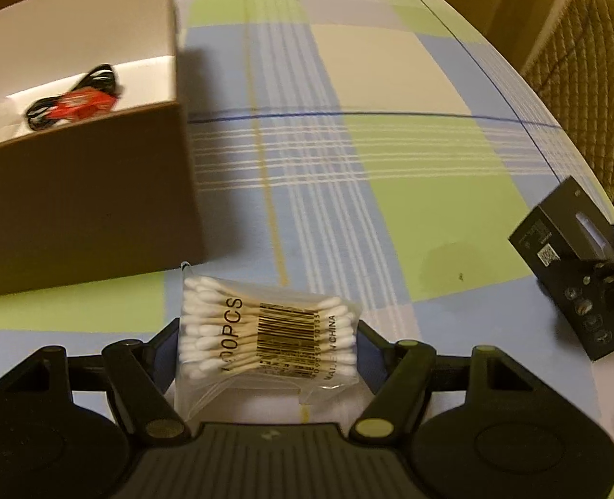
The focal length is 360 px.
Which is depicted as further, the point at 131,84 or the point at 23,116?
the point at 131,84

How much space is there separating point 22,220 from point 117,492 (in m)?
0.139

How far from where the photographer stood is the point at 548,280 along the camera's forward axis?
221mm

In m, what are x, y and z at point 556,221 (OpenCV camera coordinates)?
(0.175, -0.017, 0.205)

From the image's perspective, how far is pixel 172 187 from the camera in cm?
14.1

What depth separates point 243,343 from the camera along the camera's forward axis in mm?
125

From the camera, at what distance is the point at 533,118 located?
1.132 feet

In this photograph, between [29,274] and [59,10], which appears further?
[59,10]

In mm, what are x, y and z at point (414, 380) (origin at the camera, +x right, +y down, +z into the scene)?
(27, 32, 82)

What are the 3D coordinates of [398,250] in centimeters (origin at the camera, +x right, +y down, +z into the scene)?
(6.0, 0.1, 22.9)

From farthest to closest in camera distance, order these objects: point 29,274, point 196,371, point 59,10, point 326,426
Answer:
point 59,10, point 29,274, point 196,371, point 326,426

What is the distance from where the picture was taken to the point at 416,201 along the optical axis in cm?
25.3

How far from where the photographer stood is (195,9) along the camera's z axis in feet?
1.206

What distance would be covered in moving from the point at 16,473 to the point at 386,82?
377 millimetres

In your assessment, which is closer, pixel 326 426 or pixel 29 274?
pixel 326 426

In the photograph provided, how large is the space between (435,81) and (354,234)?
0.234 m

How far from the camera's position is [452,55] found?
383 millimetres

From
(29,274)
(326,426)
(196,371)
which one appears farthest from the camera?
(29,274)

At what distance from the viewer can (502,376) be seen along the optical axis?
0.082 m

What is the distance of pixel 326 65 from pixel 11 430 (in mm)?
365

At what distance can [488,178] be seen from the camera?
27.9cm

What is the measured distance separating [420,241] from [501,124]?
202mm

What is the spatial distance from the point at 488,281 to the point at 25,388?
0.255 m
